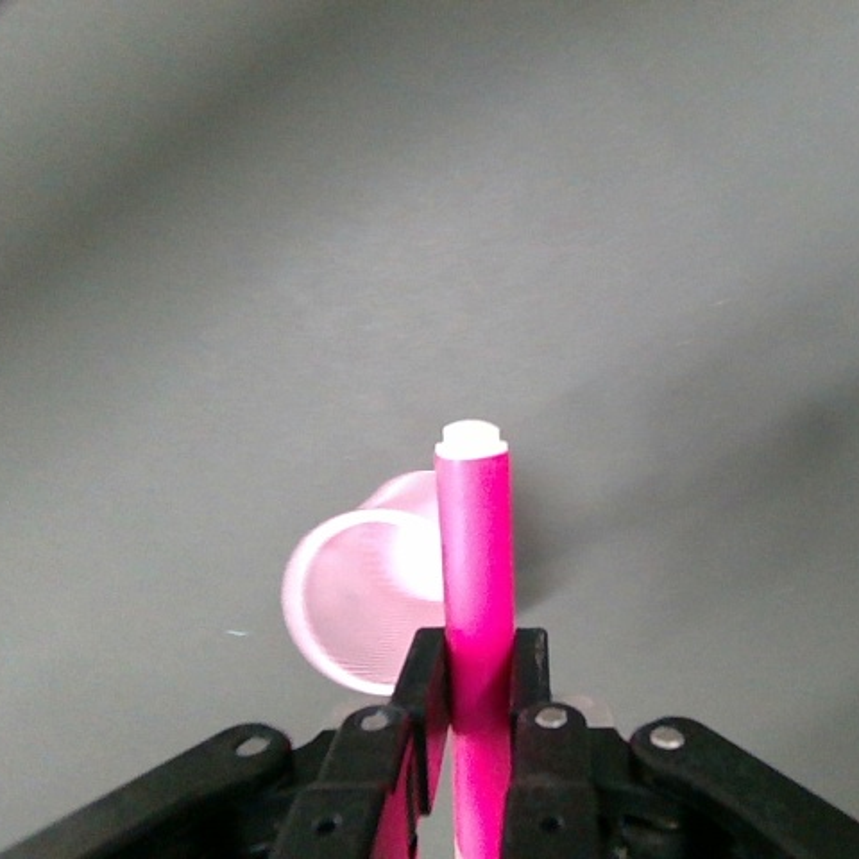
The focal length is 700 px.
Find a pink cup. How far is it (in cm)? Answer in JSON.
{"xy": [364, 589], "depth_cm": 37.7}
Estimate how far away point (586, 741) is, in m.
0.113
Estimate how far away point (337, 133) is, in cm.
36.7
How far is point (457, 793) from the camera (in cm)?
15.7
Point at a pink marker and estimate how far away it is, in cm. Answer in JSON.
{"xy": [475, 505], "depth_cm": 14.4}
